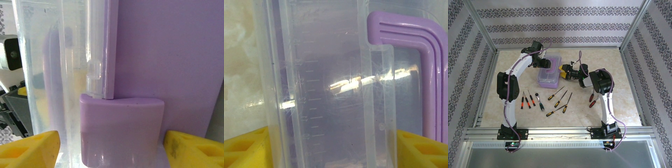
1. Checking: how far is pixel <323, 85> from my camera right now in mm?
roughly 204 millimetres
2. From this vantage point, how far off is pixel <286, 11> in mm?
roughly 186 millimetres
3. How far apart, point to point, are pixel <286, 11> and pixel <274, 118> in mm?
roughly 148 millimetres
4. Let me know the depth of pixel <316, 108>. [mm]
roughly 205 millimetres
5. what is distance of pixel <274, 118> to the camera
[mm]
roughly 190 millimetres
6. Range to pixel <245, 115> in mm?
roughly 182 millimetres
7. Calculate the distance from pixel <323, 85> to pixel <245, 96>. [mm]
roughly 104 millimetres
